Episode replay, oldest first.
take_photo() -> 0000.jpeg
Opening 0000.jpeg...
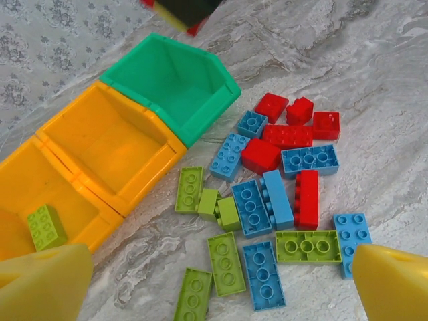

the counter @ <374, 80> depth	382 millimetres
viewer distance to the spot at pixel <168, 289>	300 millimetres
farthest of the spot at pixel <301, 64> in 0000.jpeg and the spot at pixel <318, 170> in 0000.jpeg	the spot at pixel <301, 64> in 0000.jpeg
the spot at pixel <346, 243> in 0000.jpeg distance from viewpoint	266 millimetres
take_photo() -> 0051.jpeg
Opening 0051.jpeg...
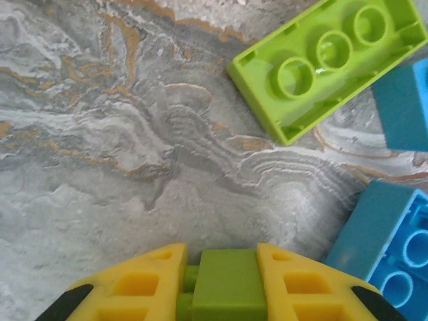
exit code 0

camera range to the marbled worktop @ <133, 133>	87 millimetres
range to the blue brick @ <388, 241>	82 millimetres
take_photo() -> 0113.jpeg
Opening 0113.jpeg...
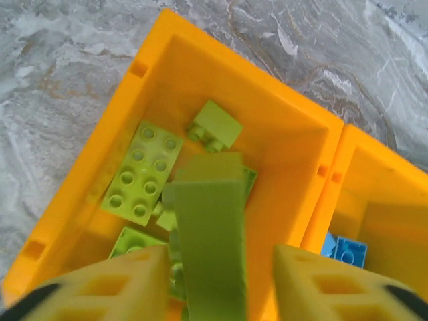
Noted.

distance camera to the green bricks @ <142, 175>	172 millimetres
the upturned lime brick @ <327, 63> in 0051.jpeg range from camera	89 millimetres
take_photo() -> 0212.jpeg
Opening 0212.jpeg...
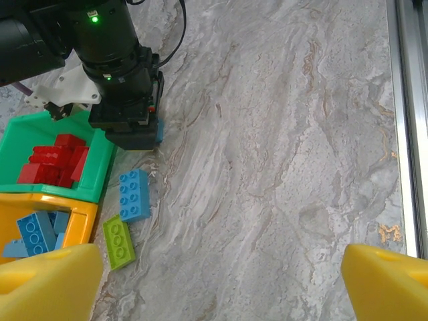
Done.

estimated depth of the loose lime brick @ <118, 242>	330 millimetres
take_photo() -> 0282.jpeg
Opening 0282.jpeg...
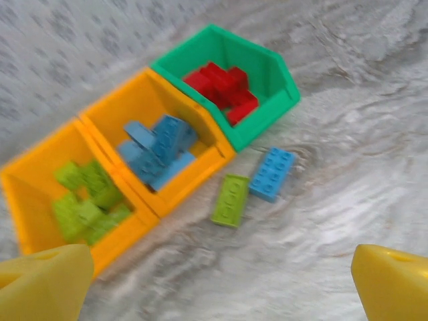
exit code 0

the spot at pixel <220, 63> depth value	427 millimetres
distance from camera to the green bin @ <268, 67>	352 millimetres
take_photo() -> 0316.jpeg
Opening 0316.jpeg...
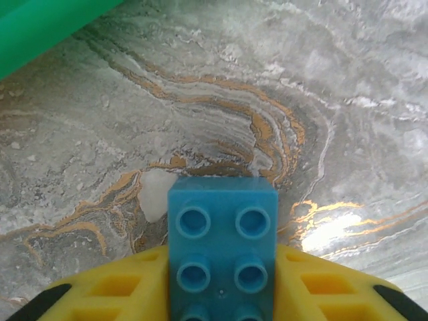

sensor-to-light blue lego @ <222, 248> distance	77 millimetres
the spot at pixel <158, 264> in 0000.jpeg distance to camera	316 millimetres
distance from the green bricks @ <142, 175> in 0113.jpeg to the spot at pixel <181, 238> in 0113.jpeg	107 millimetres
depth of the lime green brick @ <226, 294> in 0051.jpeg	70 millimetres
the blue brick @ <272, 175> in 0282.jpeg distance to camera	311 millimetres
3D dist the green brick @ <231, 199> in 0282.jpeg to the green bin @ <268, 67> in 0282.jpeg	183 millimetres
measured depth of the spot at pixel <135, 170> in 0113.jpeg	171 millimetres
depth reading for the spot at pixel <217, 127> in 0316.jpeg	91 millimetres
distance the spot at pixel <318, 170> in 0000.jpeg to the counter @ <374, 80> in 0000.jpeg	186 millimetres
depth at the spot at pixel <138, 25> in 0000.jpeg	611 millimetres
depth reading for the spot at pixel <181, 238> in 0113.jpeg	73 millimetres
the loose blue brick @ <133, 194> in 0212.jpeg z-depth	328 millimetres
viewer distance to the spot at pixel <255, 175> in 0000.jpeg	347 millimetres
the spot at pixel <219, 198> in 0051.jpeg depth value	95 millimetres
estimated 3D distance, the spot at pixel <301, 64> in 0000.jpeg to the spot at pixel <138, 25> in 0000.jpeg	403 millimetres
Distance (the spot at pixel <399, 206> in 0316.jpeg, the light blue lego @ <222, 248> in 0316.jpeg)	69 millimetres
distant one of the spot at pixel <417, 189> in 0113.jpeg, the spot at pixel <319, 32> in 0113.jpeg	the spot at pixel <319, 32> in 0113.jpeg
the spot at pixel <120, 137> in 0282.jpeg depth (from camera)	402 millimetres
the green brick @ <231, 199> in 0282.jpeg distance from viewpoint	318 millimetres
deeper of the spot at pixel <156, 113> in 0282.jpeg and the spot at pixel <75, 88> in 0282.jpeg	the spot at pixel <75, 88> in 0282.jpeg
